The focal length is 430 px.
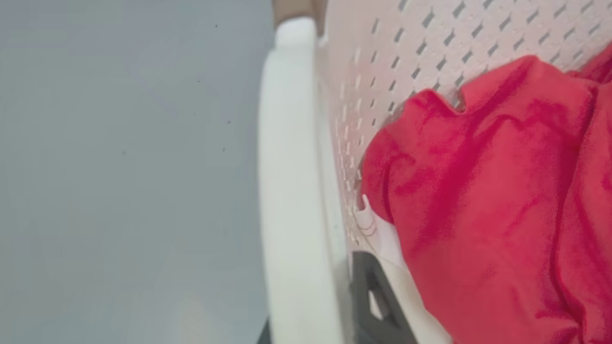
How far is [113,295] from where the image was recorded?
0.724 feet

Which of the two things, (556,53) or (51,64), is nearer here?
(556,53)

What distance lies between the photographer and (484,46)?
0.602 ft

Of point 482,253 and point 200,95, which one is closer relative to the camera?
point 482,253

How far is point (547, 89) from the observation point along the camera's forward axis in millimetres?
187

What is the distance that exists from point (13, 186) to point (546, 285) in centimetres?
27.6

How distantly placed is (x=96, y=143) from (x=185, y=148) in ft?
0.17

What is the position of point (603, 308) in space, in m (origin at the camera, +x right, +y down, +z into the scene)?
(0.122, 0.055, 0.158)

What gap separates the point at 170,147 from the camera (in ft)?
0.80

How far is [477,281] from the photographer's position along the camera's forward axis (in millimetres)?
174

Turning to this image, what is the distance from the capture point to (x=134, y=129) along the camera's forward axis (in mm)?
248

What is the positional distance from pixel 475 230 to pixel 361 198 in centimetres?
5.3

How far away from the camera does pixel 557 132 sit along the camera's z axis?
185mm

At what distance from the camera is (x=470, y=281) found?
17.5cm

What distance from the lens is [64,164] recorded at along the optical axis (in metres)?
0.25

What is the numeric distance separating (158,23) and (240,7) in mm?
48

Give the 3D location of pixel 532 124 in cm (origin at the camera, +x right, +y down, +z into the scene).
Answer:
(10.2, -2.2, 18.8)

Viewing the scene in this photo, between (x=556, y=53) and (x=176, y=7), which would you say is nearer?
(x=556, y=53)

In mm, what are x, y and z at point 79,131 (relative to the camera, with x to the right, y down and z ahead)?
(-124, -21, 251)

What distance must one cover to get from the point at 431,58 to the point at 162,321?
0.18 meters
